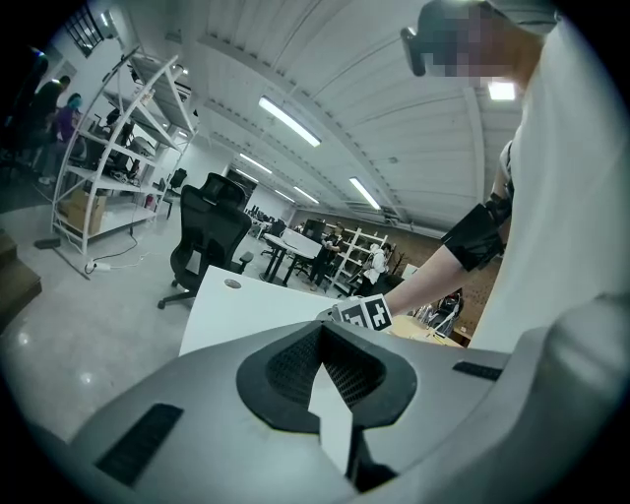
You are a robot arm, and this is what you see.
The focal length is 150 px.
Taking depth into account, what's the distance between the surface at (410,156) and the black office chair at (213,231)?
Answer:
2.76 m.
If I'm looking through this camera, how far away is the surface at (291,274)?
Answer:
3.68 m.
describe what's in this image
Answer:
A fisheye view over a grey gripper in a large workshop-style office, with a person in a white shirt close by on the right, a white table, black office chairs, metal shelving and several people in the background.
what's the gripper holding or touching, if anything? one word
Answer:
unclear
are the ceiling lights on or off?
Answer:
on
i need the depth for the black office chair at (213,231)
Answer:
0.80 m.
